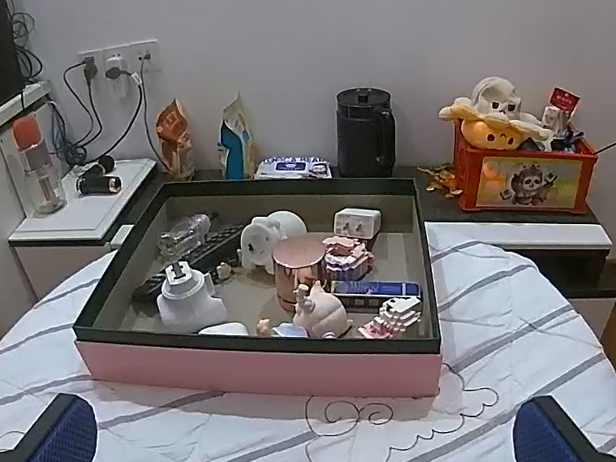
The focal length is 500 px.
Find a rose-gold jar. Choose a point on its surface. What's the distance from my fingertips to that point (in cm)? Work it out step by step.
Where the fingertips would meet: at (306, 396), depth ≈ 12.9 cm
Rose-gold jar: at (299, 256), depth ≈ 41.5 cm
Ahead = object depth - fingertip depth = 41.5 - 12.9 = 28.6 cm
Right of the fingertips ≈ -0.3 cm
Down from the fingertips ≈ -3.8 cm
Distance = √(ahead² + right² + down²) = √(28.6² + (-0.3)² + (-3.8)²) = 28.9 cm
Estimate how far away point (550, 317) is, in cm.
40.1
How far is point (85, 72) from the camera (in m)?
1.233
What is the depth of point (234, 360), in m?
0.351
